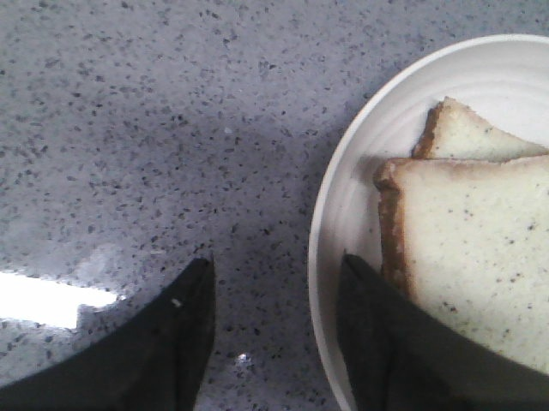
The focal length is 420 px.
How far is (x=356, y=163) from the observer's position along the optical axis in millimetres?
178

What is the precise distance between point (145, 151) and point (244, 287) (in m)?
0.069

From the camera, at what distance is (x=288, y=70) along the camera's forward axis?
18.8cm

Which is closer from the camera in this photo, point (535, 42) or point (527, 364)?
point (527, 364)

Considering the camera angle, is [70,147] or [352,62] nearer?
[70,147]

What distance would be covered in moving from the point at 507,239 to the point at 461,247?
1.6 cm

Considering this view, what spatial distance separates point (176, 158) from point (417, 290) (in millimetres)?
105

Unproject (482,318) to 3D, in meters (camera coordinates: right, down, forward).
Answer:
(0.070, 0.045, 0.143)

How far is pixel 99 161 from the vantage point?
168mm

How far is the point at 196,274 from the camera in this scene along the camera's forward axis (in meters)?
0.102

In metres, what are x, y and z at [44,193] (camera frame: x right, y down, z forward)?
(-0.089, 0.003, 0.163)

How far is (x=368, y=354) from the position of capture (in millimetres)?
92

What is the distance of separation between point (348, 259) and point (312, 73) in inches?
4.04

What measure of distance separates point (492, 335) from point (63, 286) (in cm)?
15.4

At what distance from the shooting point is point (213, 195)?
0.572ft

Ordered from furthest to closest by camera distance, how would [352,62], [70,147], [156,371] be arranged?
[352,62] → [70,147] → [156,371]

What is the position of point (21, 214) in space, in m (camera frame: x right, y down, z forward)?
(-0.096, 0.011, 0.161)

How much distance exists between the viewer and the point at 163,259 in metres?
0.168

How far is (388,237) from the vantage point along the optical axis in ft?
0.494

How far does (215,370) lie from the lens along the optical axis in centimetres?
16.6

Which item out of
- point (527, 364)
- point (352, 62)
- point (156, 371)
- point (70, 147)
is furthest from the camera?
point (352, 62)

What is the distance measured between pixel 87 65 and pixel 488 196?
161mm

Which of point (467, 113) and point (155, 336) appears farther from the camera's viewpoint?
point (467, 113)
